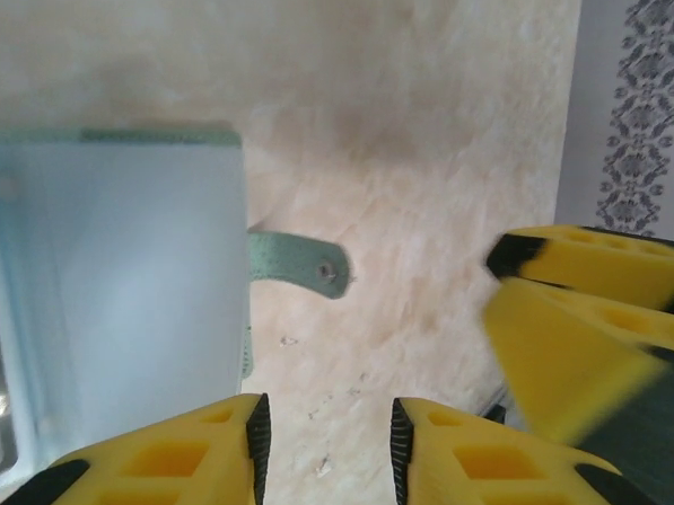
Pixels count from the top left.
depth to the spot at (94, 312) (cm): 13.7
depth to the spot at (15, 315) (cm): 12.0
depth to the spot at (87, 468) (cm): 6.0
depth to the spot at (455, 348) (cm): 39.1
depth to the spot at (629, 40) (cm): 54.2
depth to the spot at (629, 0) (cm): 53.5
